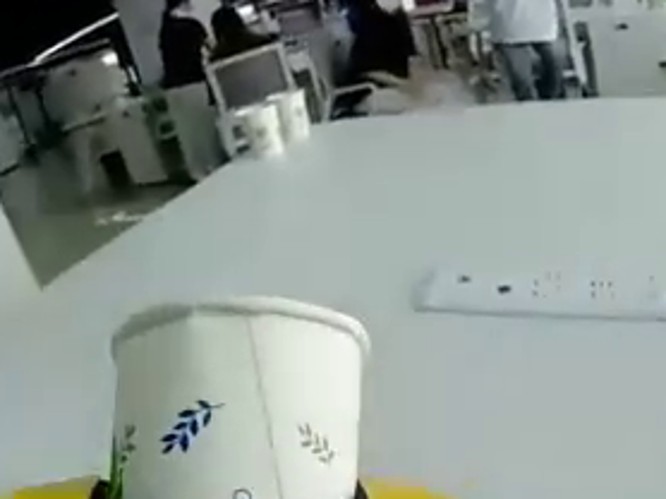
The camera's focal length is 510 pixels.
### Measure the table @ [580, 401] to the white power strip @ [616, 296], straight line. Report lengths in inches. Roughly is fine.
Close to 4 in.

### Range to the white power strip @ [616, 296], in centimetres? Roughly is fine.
I'd say 30 cm.

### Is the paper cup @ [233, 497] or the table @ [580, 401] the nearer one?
The paper cup.

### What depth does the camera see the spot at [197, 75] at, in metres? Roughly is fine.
It's roughly 3.03 m from the lens.

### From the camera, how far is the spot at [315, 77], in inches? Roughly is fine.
The camera is 132 in from the spot at [315, 77].

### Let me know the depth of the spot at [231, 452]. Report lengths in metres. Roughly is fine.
Somewhere near 0.09 m.

